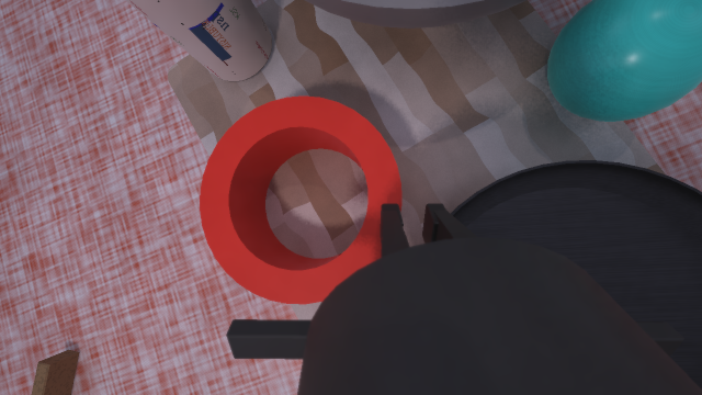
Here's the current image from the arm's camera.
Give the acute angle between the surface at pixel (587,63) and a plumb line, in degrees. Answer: 27°
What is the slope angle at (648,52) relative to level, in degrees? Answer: 36°
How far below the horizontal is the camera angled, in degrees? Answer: 81°
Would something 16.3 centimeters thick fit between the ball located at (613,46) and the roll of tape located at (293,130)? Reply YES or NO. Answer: NO
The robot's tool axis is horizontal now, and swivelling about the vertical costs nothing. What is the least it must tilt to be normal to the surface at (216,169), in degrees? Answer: 90°
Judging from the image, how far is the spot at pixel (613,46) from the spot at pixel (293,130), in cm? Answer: 15.6 centimeters
